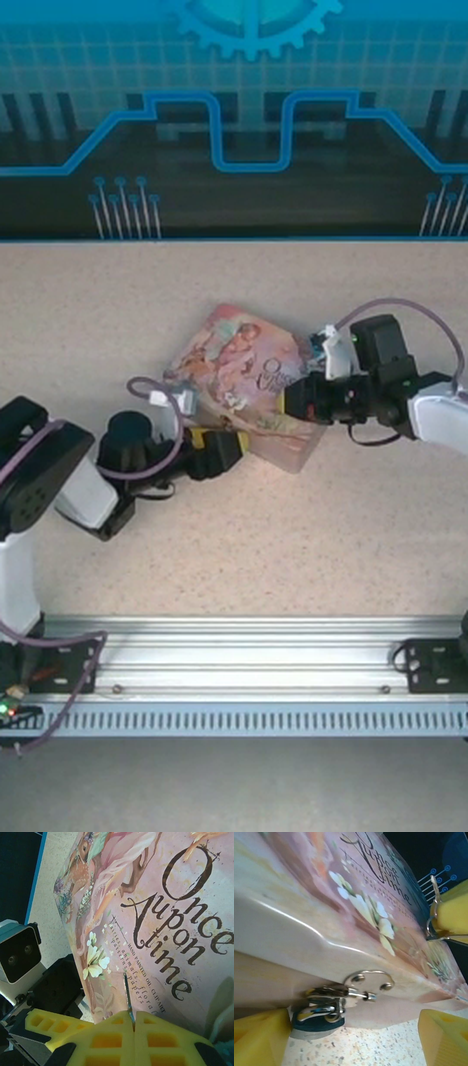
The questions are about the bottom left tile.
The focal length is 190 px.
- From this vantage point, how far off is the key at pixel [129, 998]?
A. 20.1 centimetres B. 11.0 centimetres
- B
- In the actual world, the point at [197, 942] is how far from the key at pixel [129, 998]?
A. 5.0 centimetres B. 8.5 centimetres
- A
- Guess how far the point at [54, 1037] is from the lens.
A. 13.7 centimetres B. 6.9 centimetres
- A
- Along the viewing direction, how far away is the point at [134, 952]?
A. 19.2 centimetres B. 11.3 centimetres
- B
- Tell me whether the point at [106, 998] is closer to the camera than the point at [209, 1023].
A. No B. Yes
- A
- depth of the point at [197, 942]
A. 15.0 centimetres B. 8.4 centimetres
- B
